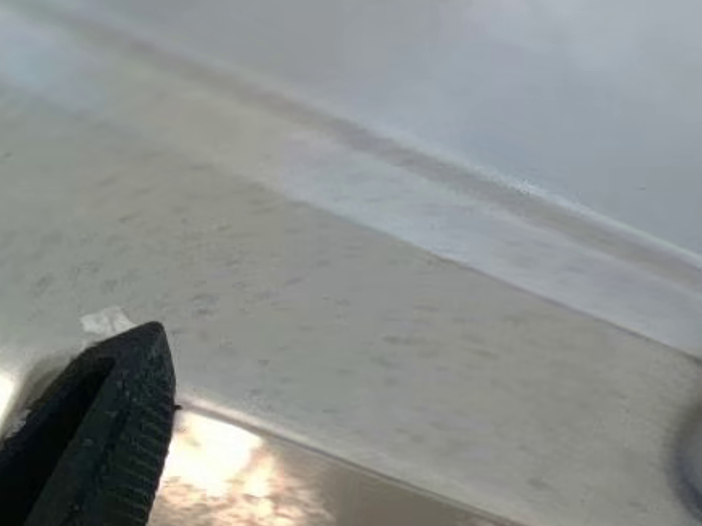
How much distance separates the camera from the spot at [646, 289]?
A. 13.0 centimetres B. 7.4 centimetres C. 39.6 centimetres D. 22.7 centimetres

C

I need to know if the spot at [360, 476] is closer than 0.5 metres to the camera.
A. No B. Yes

B

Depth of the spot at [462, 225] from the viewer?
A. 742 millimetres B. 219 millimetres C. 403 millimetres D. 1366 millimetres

C

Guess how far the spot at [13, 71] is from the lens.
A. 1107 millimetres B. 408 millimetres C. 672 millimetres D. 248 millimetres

B

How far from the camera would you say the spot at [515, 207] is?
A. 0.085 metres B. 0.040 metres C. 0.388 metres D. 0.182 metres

C

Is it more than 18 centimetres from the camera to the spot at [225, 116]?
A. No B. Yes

B

